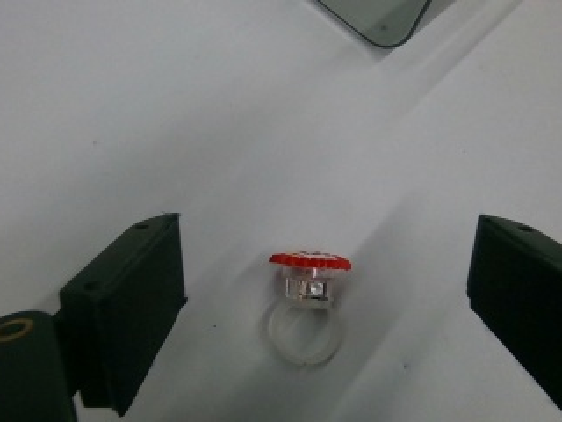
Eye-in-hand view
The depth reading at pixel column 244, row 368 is 11.8 centimetres.
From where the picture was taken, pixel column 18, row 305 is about 11.6 centimetres away.
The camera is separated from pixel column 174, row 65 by 15.1 centimetres.
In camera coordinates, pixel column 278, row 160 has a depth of 14.3 centimetres.
